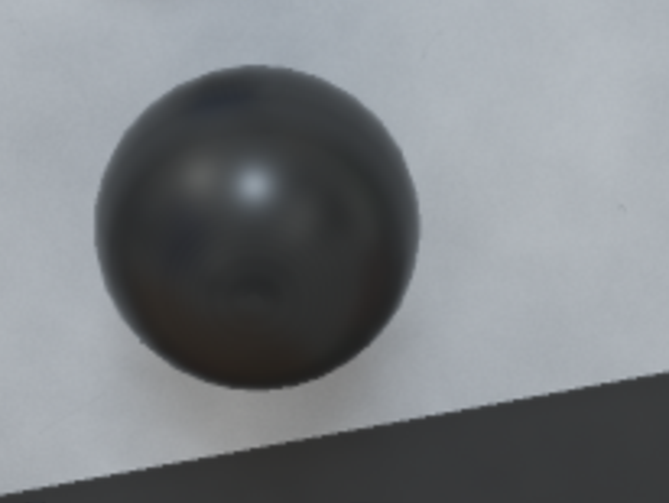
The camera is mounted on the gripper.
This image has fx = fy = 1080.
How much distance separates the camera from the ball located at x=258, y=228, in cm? 16.2 centimeters
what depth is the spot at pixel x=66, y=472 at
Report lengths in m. 0.244 meters
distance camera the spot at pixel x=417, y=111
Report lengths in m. 0.213 meters
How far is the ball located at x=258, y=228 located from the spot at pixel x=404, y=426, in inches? 3.8 inches
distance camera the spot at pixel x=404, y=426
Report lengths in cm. 24.4 centimeters
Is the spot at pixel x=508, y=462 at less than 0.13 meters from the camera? no
